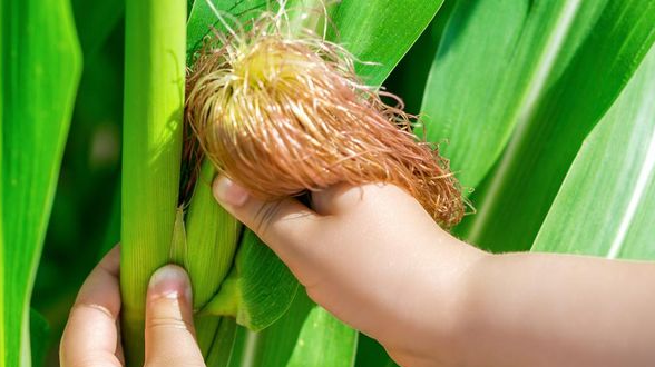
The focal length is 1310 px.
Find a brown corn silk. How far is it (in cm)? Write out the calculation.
Pixel: (305, 120)
Edge pixels: (192, 67), (459, 191)
Apparent size = √((459 - 192)² + (191 - 67)²) = 294 px
Actual size ≈ 8.8 cm
Depth = focal length × actual size / apparent size = 1310 × 8.8 / 294 = 39.2 cm
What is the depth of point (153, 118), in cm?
38.4
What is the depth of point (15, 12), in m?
0.332
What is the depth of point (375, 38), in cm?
43.7
